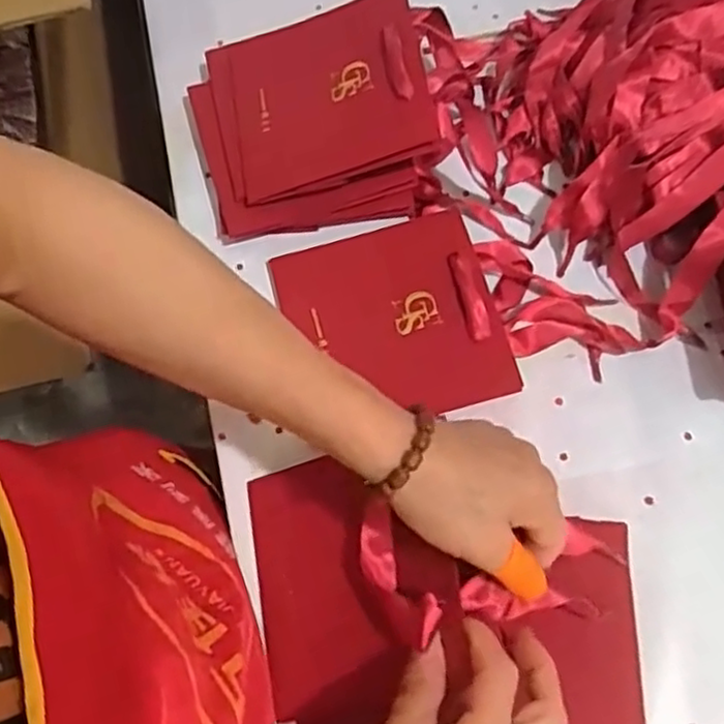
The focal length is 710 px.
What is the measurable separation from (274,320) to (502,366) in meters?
0.20

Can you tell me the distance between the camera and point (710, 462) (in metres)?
0.46

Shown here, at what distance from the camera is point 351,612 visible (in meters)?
0.40

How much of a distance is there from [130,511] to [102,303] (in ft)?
0.42

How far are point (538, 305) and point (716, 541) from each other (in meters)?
0.19

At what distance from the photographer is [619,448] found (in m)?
0.46

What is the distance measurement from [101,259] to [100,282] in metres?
0.01

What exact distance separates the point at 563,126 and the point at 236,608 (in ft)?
1.38

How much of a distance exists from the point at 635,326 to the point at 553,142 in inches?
6.00

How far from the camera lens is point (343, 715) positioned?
38.7cm

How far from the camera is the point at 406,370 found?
46.4 centimetres

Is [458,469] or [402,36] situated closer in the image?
[458,469]

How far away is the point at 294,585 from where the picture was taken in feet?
1.38

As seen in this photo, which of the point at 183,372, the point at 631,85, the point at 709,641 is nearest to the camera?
the point at 183,372

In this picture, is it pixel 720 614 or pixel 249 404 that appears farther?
pixel 720 614

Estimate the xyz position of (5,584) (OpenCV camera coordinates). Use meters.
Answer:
(-0.085, 0.053, 0.169)

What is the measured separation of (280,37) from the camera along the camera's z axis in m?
0.54

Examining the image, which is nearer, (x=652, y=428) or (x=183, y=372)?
(x=183, y=372)

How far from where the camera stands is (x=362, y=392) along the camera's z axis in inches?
12.41

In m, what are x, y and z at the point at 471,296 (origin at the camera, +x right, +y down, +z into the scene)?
(0.073, -0.044, 0.476)

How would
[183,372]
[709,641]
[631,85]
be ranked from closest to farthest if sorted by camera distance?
[183,372]
[709,641]
[631,85]

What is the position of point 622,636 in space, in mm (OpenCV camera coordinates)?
(144, 152, 391)

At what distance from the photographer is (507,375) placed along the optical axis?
456 mm
